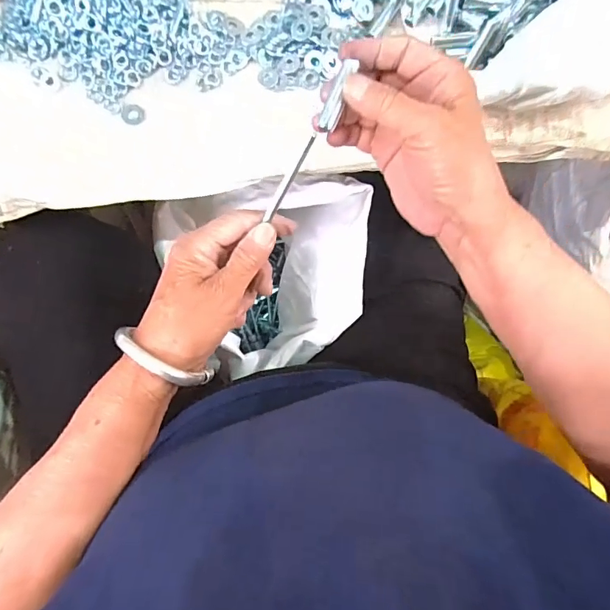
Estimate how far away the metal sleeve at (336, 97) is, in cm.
28.2
